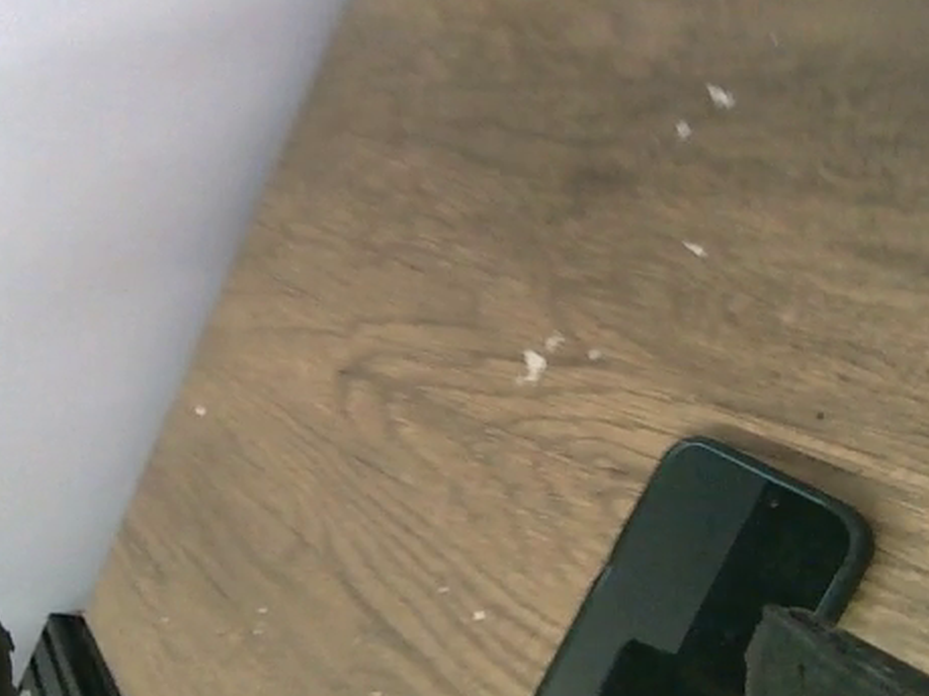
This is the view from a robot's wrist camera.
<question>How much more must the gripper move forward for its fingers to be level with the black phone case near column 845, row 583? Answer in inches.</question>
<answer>4.5</answer>
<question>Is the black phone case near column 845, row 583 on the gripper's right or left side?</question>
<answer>right</answer>
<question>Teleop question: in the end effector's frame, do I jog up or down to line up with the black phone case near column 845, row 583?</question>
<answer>down</answer>
